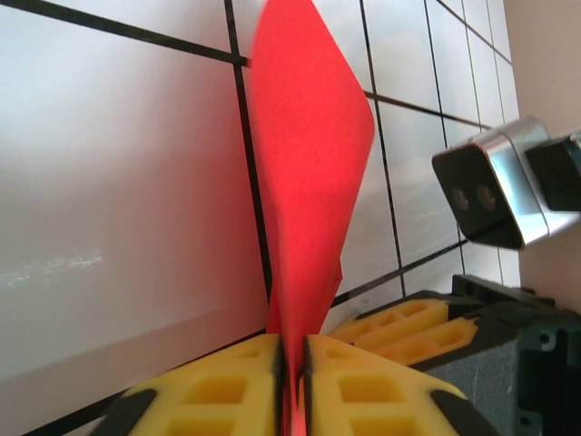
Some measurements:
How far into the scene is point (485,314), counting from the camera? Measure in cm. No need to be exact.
12
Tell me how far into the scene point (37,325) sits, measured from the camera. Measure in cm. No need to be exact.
8
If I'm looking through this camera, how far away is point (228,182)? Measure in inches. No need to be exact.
5
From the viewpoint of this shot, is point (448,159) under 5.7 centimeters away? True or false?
false
